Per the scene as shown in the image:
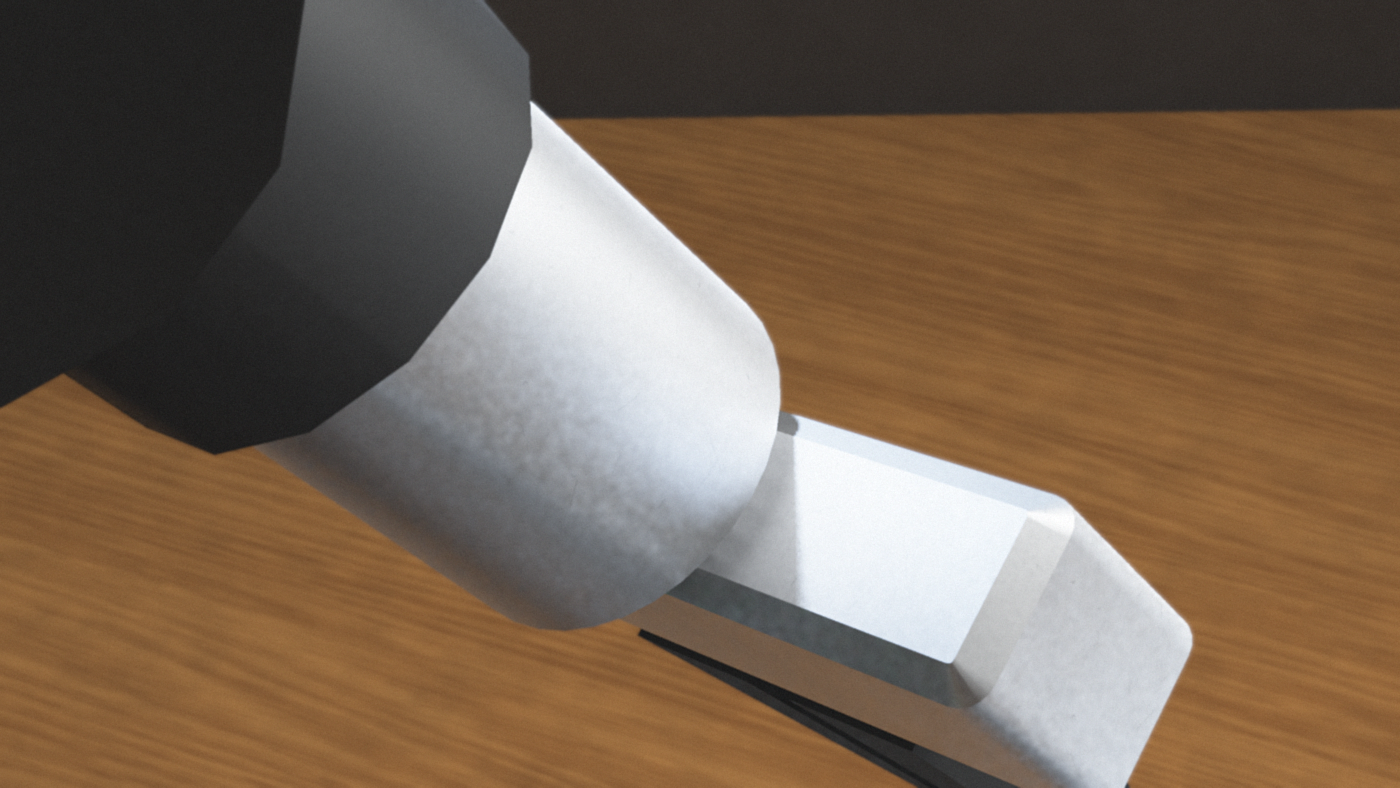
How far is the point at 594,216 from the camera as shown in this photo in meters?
0.265

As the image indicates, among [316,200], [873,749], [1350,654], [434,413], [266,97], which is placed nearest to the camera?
[266,97]

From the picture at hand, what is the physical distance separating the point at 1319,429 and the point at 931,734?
226.3 cm

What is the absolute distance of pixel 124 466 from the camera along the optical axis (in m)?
2.380

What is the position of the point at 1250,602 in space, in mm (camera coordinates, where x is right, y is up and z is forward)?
(526, -199, 2262)

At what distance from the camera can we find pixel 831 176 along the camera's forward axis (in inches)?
110.93

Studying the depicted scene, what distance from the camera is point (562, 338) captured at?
25.9 cm

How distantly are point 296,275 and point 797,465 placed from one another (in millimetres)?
81

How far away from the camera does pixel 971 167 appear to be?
111.78 inches

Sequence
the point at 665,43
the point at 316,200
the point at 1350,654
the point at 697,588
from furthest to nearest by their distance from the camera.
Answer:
the point at 665,43 → the point at 1350,654 → the point at 697,588 → the point at 316,200

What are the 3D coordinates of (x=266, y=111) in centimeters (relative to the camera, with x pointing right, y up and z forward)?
(-3.6, 2.4, 19.7)

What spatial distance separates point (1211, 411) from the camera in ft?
8.159

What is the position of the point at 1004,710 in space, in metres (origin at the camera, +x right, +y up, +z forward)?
(0.034, -0.035, 0.265)

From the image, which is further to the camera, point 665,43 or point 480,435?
point 665,43

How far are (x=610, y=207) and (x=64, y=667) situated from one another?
199.4 cm

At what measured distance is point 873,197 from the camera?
9.137ft

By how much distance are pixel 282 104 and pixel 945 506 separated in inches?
4.15

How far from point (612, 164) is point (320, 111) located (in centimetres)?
261.6

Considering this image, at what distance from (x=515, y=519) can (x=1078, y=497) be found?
2145 mm

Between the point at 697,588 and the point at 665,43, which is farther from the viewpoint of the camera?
the point at 665,43

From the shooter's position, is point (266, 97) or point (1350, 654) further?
point (1350, 654)

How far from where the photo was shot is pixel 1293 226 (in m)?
2.757

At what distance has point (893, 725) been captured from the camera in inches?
11.83
